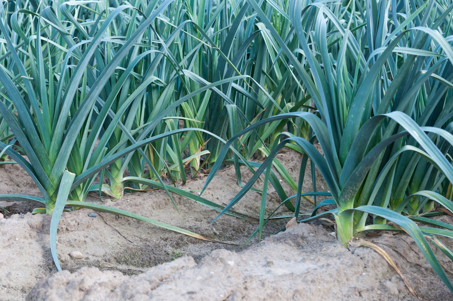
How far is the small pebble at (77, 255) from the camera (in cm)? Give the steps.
Edges: (69, 254), (83, 255)
Physical size ≈ 2.9 cm
Apparent size = √((83 − 69)² + (255 − 254)²) = 14 px
Focal length ≈ 1250 px
Distance = focal length × physical size / apparent size = 1250 × 2.9 / 14 = 258.9 cm
